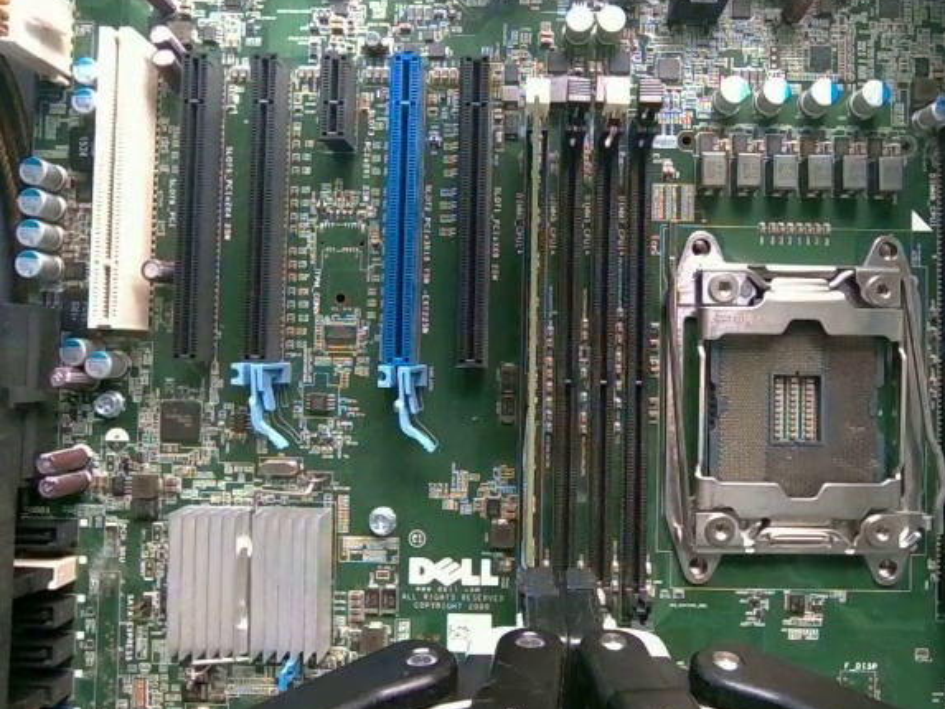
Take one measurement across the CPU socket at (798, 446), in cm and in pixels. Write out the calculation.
Real span ~ 8.4 cm
Edges: (797, 554), (800, 267)
Span in the image = sqrt((800 - 797)**2 + (554 - 267)**2) = 287 px
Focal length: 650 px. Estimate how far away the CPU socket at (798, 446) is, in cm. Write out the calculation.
Depth = focal length * real span / span in the image = 650 * 8.4 / 287 = 19.0 cm
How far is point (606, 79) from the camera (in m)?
0.18
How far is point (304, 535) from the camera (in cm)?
18.5
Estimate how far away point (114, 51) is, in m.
0.18
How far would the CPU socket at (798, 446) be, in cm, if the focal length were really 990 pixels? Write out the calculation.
Depth = focal length * real span / span in the image = 990 * 8.4 / 287 = 29.0 cm
